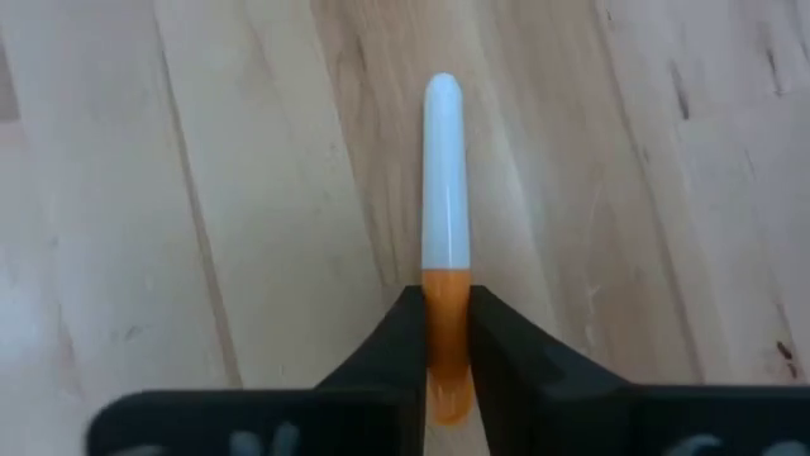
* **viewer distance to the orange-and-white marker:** 0.099 metres.
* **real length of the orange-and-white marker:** 0.086 metres.
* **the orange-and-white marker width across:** 0.011 metres.
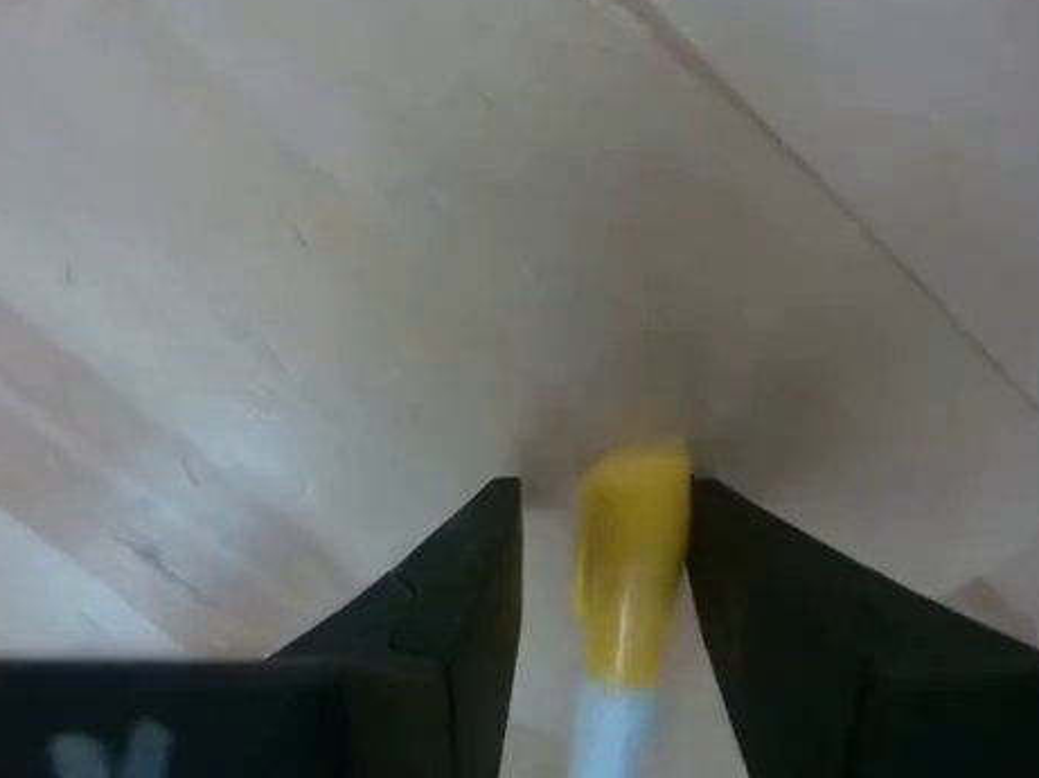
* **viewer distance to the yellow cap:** 0.091 metres.
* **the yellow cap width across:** 0.013 metres.
